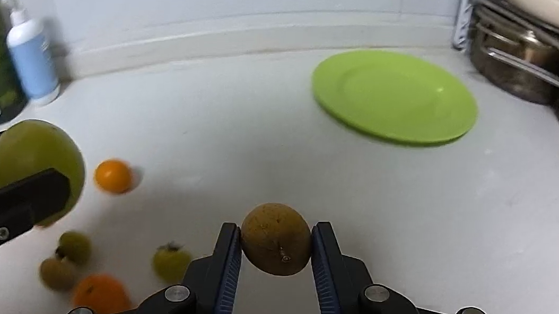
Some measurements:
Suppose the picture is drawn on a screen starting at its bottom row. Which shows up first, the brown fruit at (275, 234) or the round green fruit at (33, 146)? the brown fruit
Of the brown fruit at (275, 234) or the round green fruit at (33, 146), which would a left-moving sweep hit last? the round green fruit
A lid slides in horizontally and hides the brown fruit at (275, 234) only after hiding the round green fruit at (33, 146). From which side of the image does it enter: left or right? left
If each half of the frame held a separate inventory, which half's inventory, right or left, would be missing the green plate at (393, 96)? left
